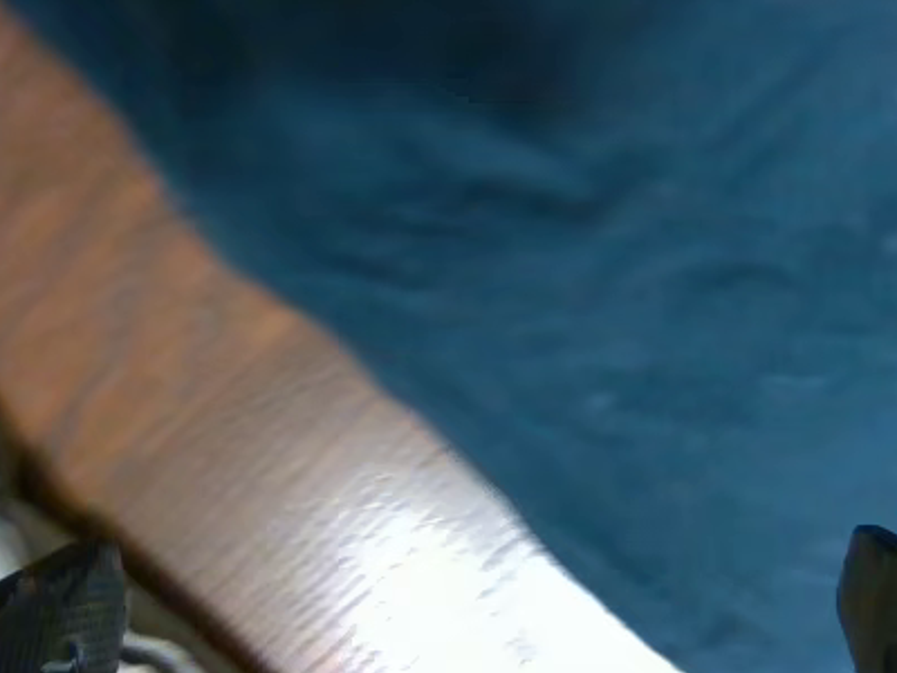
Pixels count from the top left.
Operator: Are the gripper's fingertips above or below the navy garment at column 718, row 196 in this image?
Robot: Below.
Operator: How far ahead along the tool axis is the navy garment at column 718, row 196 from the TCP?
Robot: About 4.1 inches.
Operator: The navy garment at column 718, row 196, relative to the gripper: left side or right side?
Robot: Right.
